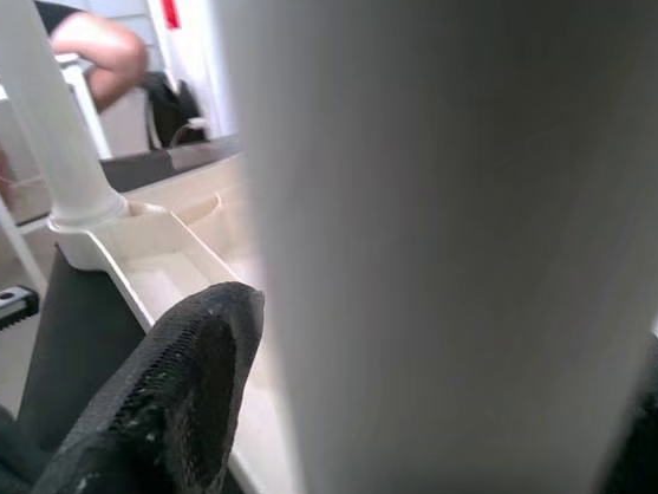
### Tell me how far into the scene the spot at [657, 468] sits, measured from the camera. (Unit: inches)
About 2.4 in.

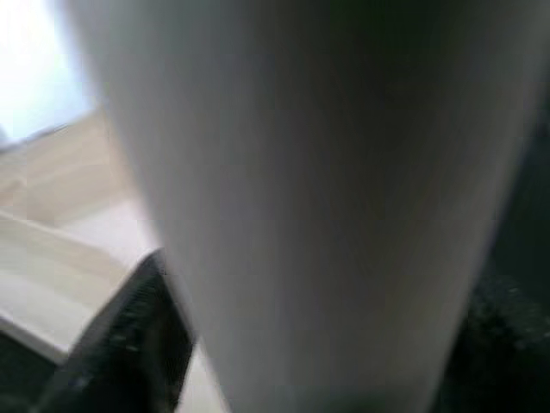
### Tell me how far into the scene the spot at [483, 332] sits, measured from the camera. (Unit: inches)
About 2.4 in.

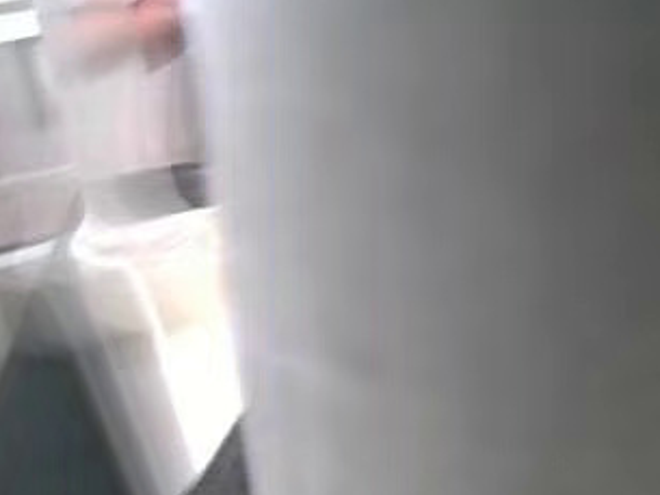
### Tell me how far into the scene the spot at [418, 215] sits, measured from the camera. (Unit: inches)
About 2.0 in.

